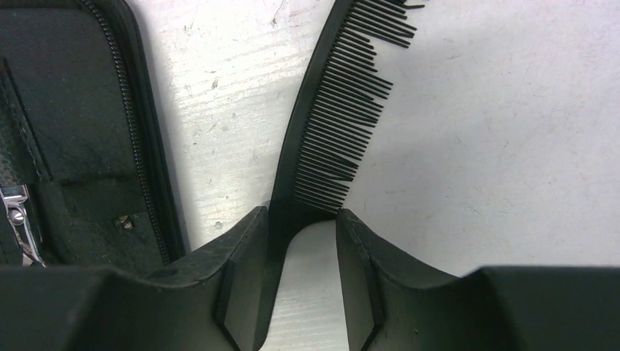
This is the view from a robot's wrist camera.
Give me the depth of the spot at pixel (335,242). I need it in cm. Approx. 15.4 centimeters.
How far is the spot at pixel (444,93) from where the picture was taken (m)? Approx. 0.135 meters.
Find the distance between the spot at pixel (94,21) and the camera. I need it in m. Approx. 0.128 meters.
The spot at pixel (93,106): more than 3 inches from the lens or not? Yes.
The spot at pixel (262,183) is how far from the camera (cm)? Approx. 14.7 centimeters.
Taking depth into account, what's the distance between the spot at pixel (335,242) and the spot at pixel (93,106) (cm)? Approx. 12.4 centimeters.
